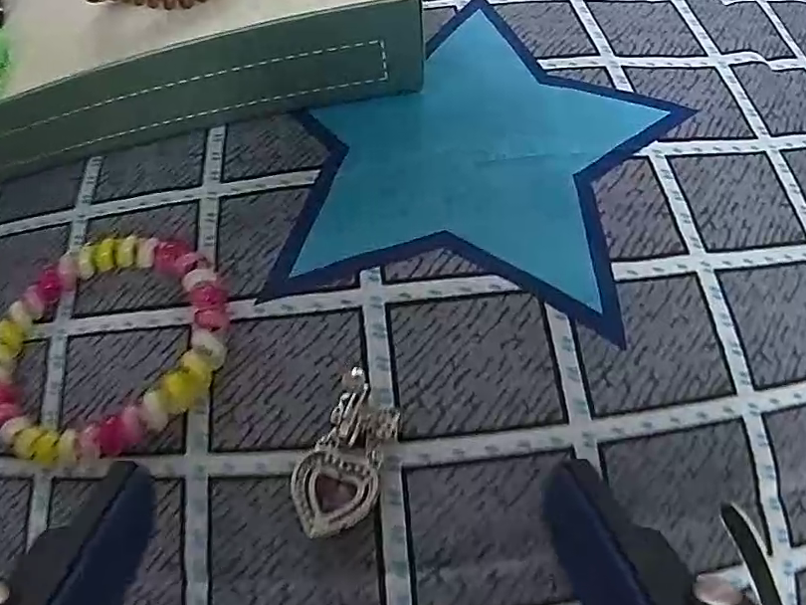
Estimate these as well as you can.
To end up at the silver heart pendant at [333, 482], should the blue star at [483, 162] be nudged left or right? Left
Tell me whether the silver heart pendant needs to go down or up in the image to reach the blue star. Up
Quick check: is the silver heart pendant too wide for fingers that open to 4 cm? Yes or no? No
